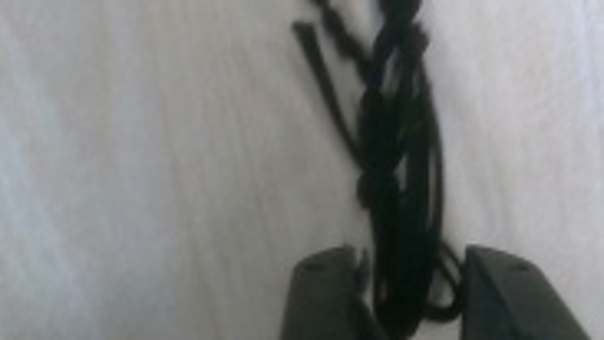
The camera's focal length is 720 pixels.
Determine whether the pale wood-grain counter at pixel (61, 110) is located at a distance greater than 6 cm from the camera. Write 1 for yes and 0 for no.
1
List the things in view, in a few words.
knotted black cord, two dark gripper fingers, pale surface
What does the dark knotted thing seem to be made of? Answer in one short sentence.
It seems to be made of black cord or string.
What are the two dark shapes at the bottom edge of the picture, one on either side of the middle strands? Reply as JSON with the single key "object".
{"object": "gripper fingers"}
